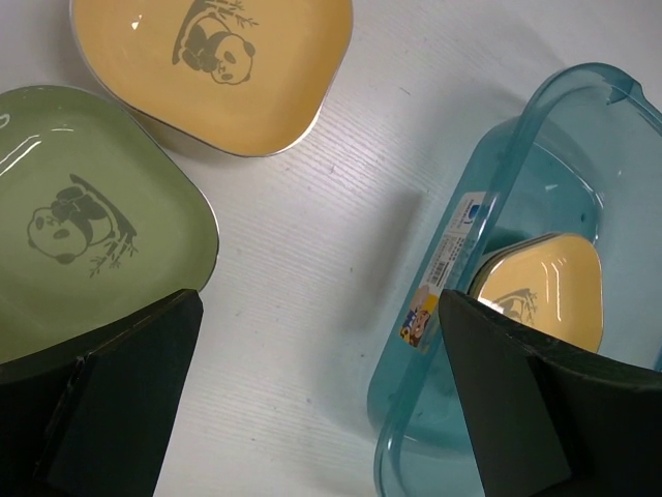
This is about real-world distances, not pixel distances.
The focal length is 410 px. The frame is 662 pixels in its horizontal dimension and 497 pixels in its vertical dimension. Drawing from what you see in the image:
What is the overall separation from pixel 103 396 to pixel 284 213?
21.4 centimetres

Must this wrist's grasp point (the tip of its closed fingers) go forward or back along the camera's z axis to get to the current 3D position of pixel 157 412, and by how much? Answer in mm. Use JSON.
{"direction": "back", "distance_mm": 35}

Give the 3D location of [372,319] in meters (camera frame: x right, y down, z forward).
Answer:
(0.032, 0.053, 0.333)

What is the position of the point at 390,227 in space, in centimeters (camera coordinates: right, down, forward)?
(4.6, -2.2, 32.7)

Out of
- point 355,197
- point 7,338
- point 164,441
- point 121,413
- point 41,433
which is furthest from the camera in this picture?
point 355,197

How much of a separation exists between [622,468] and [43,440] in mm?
95

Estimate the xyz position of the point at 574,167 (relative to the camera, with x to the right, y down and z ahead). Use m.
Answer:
(0.233, -0.084, 0.389)

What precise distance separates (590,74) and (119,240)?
0.33 meters

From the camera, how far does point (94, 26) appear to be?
216mm

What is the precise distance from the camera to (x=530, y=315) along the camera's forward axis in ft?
1.19

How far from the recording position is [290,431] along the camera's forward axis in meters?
0.32

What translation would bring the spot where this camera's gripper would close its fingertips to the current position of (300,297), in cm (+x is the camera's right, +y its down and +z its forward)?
(-1.9, 1.7, 15.7)

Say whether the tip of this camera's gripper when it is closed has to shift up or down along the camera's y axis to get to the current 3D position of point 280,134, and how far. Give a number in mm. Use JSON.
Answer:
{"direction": "up", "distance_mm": 96}

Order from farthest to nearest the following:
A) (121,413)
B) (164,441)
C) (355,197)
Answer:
1. (355,197)
2. (164,441)
3. (121,413)

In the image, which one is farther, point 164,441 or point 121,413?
point 164,441

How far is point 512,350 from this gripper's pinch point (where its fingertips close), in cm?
7.5

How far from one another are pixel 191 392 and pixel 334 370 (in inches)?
4.30

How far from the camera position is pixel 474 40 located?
332mm

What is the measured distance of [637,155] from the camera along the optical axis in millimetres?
349

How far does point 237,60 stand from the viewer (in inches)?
10.41

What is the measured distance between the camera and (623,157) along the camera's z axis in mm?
359

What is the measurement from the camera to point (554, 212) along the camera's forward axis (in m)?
0.39

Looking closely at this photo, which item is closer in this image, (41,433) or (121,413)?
(41,433)

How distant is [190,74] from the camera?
0.838ft

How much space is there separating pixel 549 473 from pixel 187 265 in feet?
0.76

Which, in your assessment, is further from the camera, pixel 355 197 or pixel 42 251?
pixel 355 197

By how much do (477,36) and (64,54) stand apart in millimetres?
300
